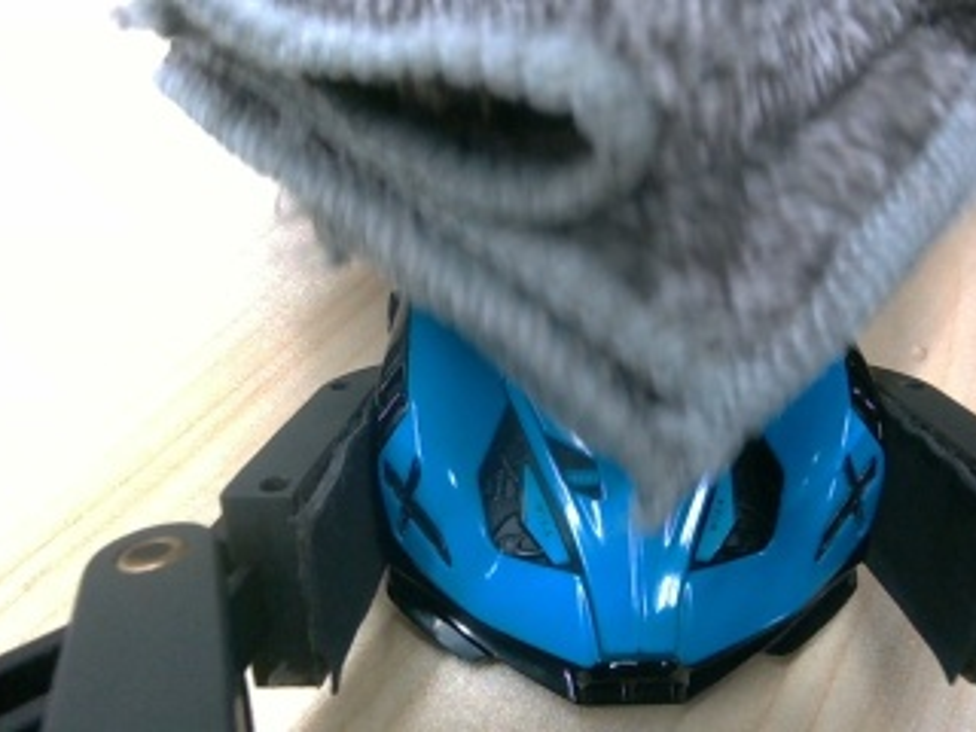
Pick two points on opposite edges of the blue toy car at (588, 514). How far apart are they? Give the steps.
Real size ≈ 5.6 cm
Edge pixels: (380, 493), (865, 542)
Size in pixels = √((865 - 380)² + (542 - 493)²) = 487 px
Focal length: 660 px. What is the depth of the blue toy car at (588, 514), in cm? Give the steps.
Depth = focal length · real size / size in pixels = 660 · 5.6 / 487 = 7.6 cm
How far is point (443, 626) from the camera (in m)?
0.079
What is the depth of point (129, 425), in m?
0.112
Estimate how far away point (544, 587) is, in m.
0.072
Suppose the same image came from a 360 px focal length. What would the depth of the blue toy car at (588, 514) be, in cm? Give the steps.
Depth = focal length · real size / size in pixels = 360 · 5.6 / 487 = 4.1 cm
